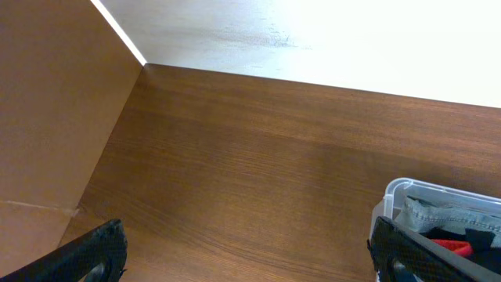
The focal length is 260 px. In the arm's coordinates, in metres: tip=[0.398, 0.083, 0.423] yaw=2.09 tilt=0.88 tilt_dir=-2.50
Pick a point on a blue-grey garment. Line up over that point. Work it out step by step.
Blue-grey garment: at (423, 216)
Spot straight below the gripper: (282, 248)
Offset right in the picture ≈ 0.219 m
Offset up in the picture ≈ 0.045 m
Picture right, in the arm's axes = (cos(yaw), sin(yaw)) = (cos(2.09), sin(2.09)) = (-0.496, 0.868)
Picture up, in the arm's axes = (-sin(yaw), cos(yaw)) = (-0.868, -0.496)
Move = offset right × picture right + offset up × picture up = 0.219 × (-0.496, 0.868) + 0.045 × (-0.868, -0.496) = (-0.148, 0.168) m
Target = tip + move = (0.398, 0.083) + (-0.148, 0.168) = (0.250, 0.251) m
Length of the move = √((-0.148)² + 0.168²) = 0.224 m
Lined up to begin with (within 0.02 m)? 0.224 ≥ 0.02, so no
